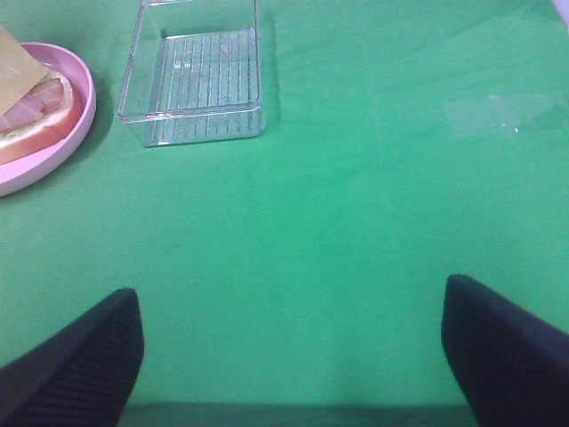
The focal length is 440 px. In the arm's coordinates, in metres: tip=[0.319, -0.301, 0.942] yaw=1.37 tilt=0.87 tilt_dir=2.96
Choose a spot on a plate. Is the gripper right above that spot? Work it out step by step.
Plate: at (20, 173)
Going straight down, the gripper lands at: (283, 392)
Offset right in the image ~ -0.233 m
Offset up in the image ~ 0.180 m
Image right, in the arm's axes = (cos(yaw), sin(yaw)) = (cos(1.37), sin(1.37)) = (0.199, 0.980)
Image up, in the arm's axes = (-sin(yaw), cos(yaw)) = (-0.980, 0.199)
Move = offset right * image right + offset up * image up = -0.233 * (0.199, 0.980) + 0.180 * (-0.980, 0.199) = (-0.223, -0.193) m
Goal = tip + move = (0.319, -0.301) + (-0.223, -0.193) = (0.096, -0.494) m
Distance to move = sqrt((-0.223)**2 + (-0.193)**2) = 0.295 m
Lined up (within 0.02 m)? 0.295 >= 0.02, so no
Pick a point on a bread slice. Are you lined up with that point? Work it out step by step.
Bread slice: at (30, 138)
Going straight down, the gripper lands at: (283, 392)
Offset right in the image ~ -0.245 m
Offset up in the image ~ 0.229 m
Image right, in the arm's axes = (cos(yaw), sin(yaw)) = (cos(1.37), sin(1.37)) = (0.199, 0.980)
Image up, in the arm's axes = (-sin(yaw), cos(yaw)) = (-0.980, 0.199)
Move = offset right * image right + offset up * image up = -0.245 * (0.199, 0.980) + 0.229 * (-0.980, 0.199) = (-0.273, -0.195) m
Goal = tip + move = (0.319, -0.301) + (-0.273, -0.195) = (0.046, -0.496) m
Distance to move = sqrt((-0.273)**2 + (-0.195)**2) = 0.335 m
Lined up (within 0.02 m)? 0.335 >= 0.02, so no
